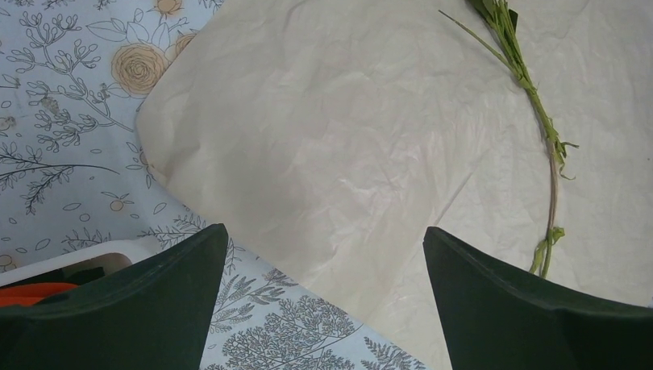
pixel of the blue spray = Not visible.
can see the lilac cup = No.
